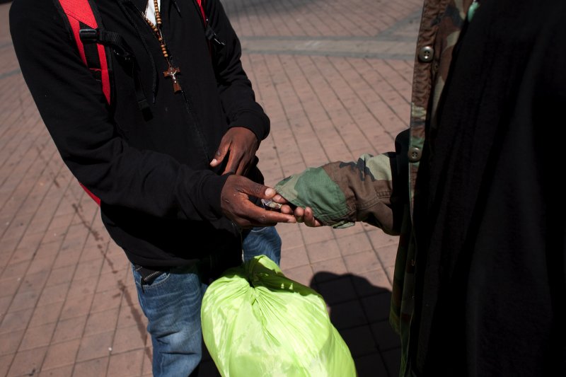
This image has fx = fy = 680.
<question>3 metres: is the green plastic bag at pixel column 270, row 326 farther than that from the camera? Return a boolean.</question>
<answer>False</answer>
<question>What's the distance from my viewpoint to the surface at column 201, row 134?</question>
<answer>1.51 metres.</answer>
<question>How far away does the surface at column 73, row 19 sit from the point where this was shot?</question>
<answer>1.28 metres.</answer>
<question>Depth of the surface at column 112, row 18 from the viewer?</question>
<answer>1.36 metres.</answer>
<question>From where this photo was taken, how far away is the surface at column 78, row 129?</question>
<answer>1.31 metres.</answer>
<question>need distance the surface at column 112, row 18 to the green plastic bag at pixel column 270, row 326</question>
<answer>0.72 metres.</answer>
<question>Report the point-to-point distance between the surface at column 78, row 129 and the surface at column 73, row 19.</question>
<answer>0.21 metres.</answer>
